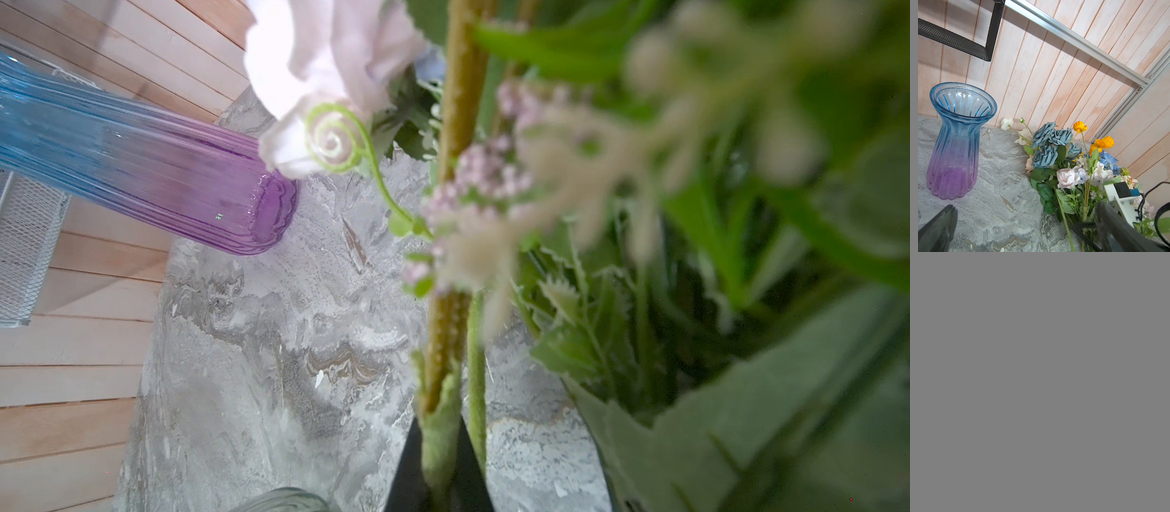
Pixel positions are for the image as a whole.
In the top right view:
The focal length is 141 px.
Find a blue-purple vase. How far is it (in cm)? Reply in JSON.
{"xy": [957, 141], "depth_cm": 24.0}
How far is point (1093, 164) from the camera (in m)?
0.368
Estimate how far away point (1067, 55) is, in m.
0.523
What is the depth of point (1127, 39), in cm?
54.5
